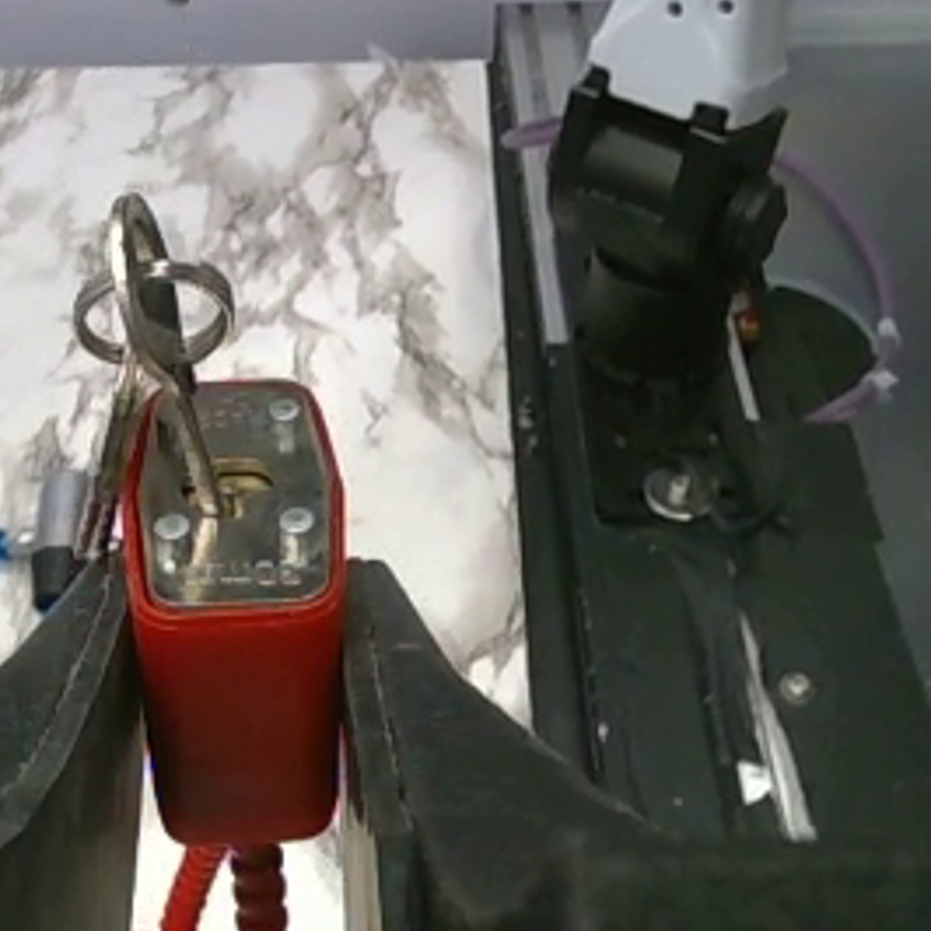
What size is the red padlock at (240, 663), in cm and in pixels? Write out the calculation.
Actual size ≈ 4.3 cm
Edges: (225, 382), (250, 843)
Size in the image = √((250 − 225)² + (843 − 382)²) = 462 px
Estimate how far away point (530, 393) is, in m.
0.62
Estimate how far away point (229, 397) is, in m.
0.13
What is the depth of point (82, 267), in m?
0.70
